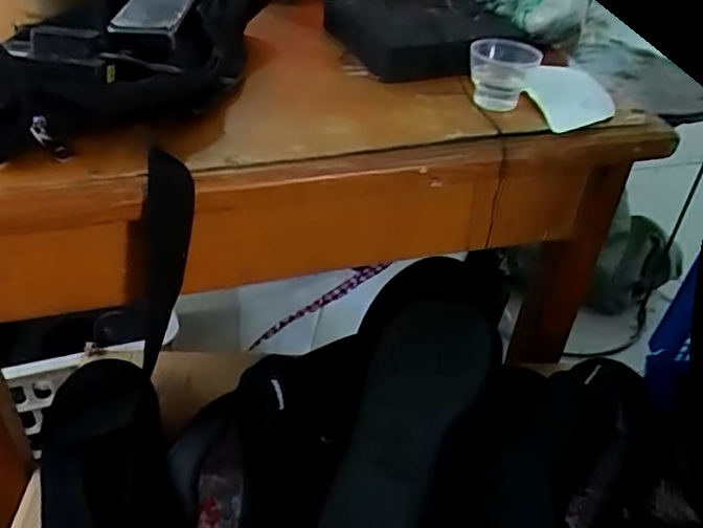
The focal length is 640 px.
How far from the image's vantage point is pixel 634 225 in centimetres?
122.5

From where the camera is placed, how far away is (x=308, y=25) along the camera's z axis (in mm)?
643

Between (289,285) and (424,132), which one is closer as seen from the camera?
(424,132)

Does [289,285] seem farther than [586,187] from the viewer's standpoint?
Yes

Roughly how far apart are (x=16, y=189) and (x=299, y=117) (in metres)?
0.20

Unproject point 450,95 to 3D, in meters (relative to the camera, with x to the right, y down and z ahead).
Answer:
(0.083, -0.142, 0.541)

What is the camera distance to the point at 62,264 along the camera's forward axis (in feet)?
1.42

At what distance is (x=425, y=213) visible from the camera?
50.5 cm

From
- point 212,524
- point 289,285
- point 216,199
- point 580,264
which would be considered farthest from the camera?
point 289,285

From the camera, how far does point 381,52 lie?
0.56 metres

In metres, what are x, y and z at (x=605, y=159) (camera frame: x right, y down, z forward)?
(0.212, -0.087, 0.536)

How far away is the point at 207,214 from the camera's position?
42.9 cm

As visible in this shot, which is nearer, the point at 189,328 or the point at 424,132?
the point at 424,132

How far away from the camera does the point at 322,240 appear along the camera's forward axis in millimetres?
492

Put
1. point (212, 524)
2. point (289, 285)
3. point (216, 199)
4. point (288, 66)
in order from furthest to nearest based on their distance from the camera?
point (289, 285), point (288, 66), point (212, 524), point (216, 199)

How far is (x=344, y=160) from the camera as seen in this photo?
0.45 metres

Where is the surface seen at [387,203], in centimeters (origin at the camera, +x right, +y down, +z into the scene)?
(2.7, -4.6, 48.6)

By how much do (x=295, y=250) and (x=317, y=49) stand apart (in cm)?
22.7

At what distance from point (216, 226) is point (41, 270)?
4.71 inches

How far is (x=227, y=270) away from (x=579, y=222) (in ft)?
1.04

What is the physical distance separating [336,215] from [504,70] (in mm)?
188

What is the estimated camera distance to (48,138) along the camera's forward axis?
0.42m

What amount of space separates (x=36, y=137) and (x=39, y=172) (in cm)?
3.3
